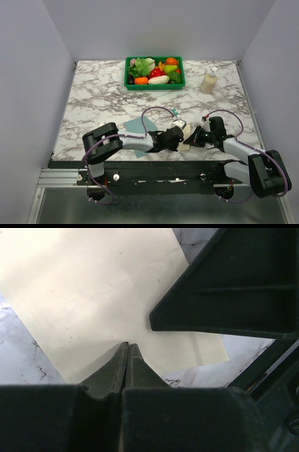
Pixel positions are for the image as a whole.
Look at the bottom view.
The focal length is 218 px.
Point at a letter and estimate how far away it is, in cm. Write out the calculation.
Position in the image: (87, 280)
Edge pixels: (21, 320), (181, 249)
Span in pixels = sqrt((181 - 21)^2 + (320 - 249)^2) = 175 px
Physical span ≈ 11.8 cm
Depth = focal length * physical span / span in pixels = 218 * 11.8 / 175 = 14.7 cm
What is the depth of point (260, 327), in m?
0.107
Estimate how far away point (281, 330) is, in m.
0.101
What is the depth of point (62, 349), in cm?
14.0
